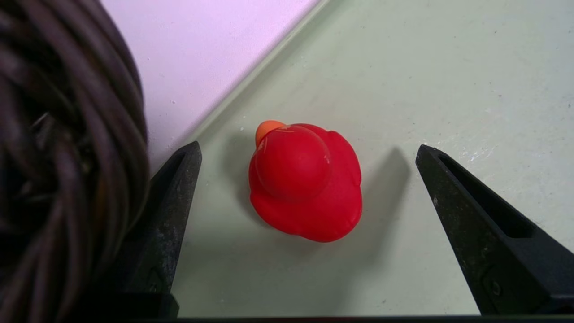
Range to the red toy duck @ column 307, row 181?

9.7 centimetres

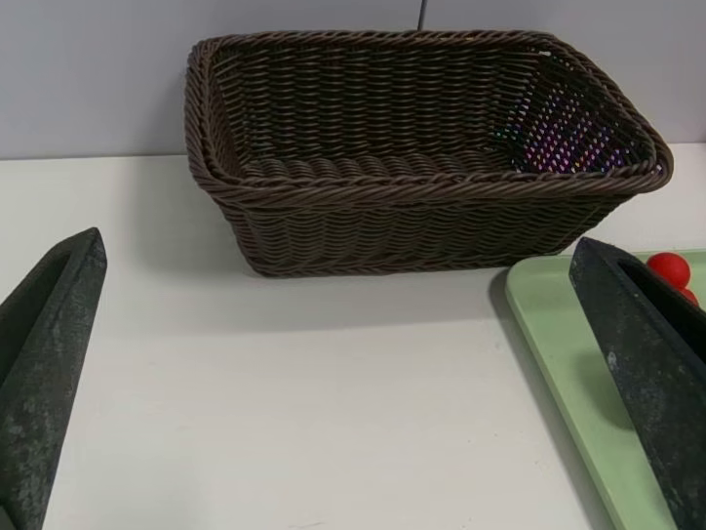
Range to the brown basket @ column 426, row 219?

39.4 centimetres

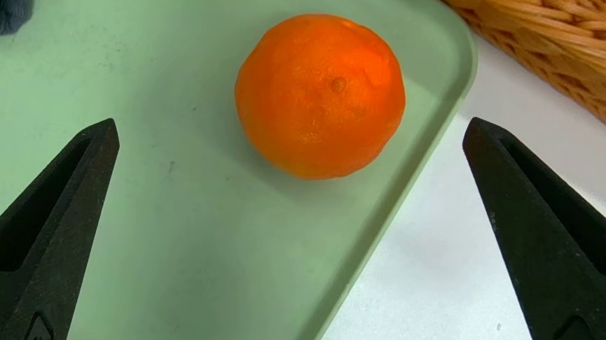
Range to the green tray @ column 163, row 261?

22.6 centimetres

